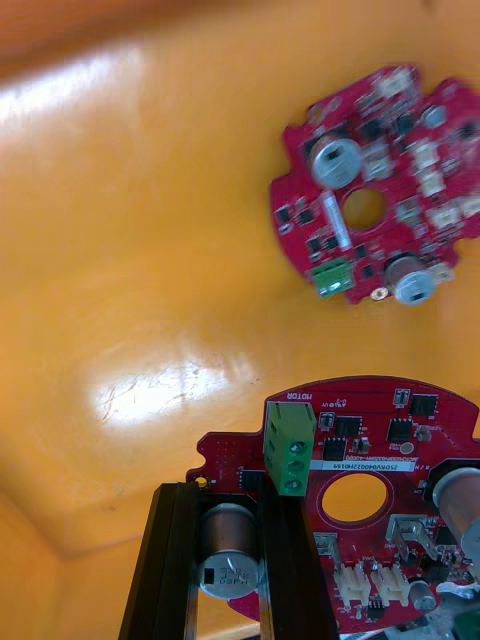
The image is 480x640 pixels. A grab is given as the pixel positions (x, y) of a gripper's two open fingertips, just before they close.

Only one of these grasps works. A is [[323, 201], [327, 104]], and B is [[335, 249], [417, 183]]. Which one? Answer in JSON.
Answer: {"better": "A", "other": "misses"}

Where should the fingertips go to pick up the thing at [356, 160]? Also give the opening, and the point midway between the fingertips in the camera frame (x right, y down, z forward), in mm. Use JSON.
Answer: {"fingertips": [[288, 189], [379, 118]], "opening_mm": 40, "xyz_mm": [38, -58, 146]}

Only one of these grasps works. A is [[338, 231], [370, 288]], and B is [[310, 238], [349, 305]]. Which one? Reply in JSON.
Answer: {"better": "B", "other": "blocked"}

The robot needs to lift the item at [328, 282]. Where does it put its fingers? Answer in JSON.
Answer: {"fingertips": [[314, 244], [345, 301]]}

